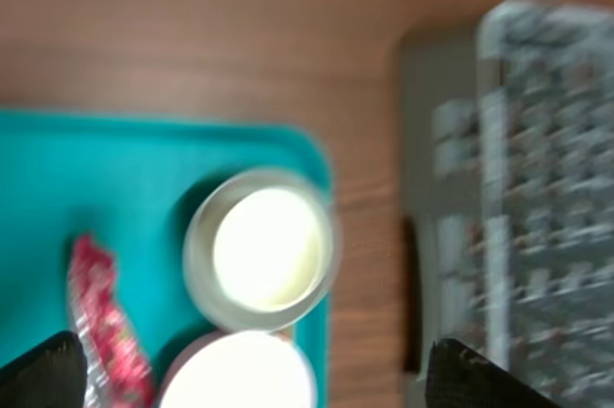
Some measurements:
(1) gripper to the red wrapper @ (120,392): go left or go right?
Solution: Left
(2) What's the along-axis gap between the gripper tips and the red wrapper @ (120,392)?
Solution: ~0.167m
